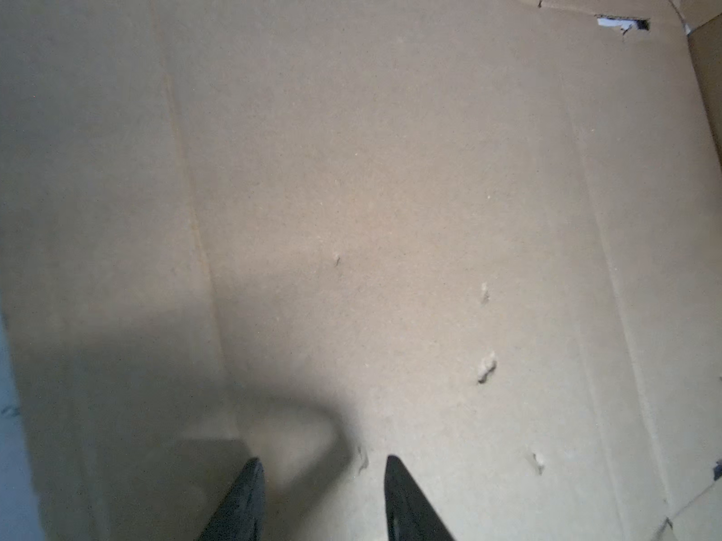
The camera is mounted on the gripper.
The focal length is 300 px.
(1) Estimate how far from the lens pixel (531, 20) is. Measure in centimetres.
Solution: Looks like 20.2 centimetres.
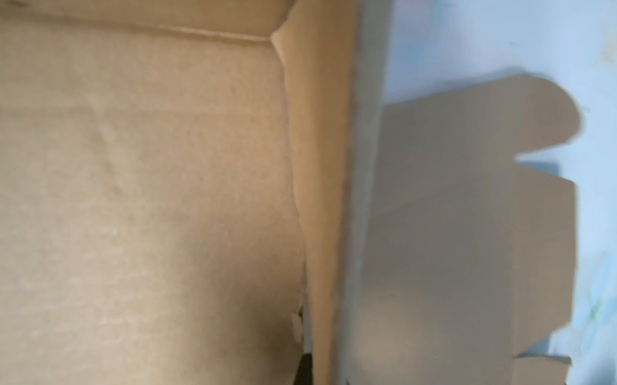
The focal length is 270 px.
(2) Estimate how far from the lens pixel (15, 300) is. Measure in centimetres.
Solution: Looks like 8.3 centimetres.
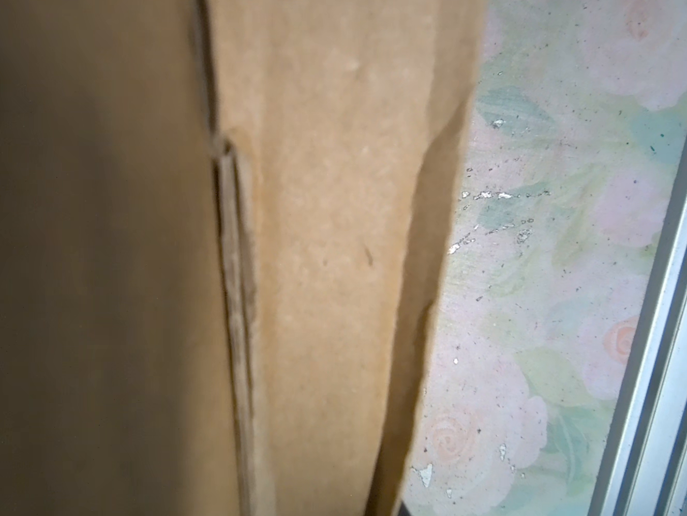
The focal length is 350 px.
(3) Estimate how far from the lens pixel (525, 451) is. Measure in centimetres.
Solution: Looks like 24.5 centimetres.
